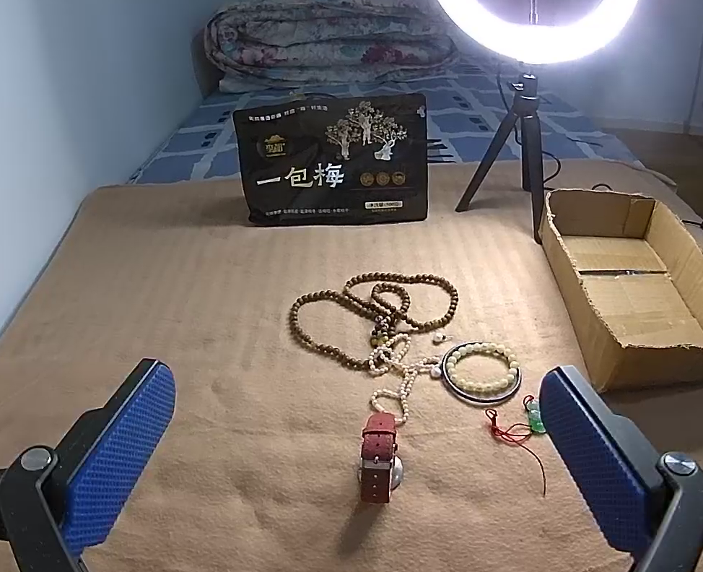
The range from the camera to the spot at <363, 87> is 1107 mm.
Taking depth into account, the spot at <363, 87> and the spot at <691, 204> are 1195 mm apart.
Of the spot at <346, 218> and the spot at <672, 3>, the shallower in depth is the spot at <346, 218>.
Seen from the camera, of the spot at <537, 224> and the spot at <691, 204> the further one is the spot at <691, 204>.
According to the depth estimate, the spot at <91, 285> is 475 mm from the camera.
